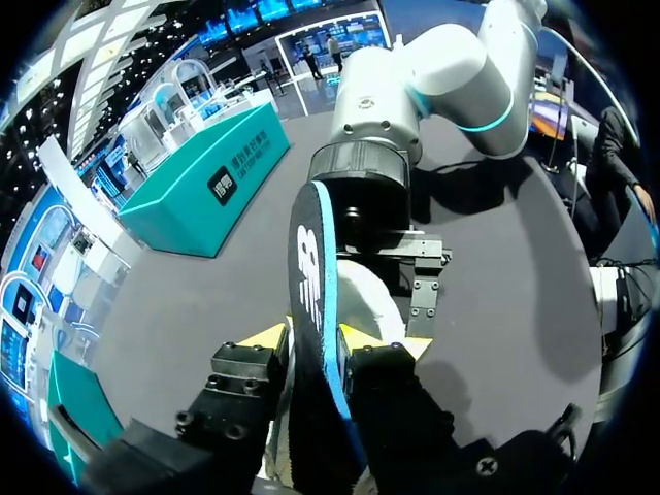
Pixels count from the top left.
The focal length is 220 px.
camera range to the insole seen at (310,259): 10.1 centimeters
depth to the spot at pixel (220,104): 419.6 centimeters
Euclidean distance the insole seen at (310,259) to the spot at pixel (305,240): 1.2 centimeters
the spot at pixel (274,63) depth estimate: 446.7 centimeters
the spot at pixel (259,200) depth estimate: 41.0 centimeters
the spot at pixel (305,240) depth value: 10.8 centimeters
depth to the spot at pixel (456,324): 17.8 centimeters
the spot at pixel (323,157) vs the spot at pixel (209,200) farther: The spot at pixel (209,200)
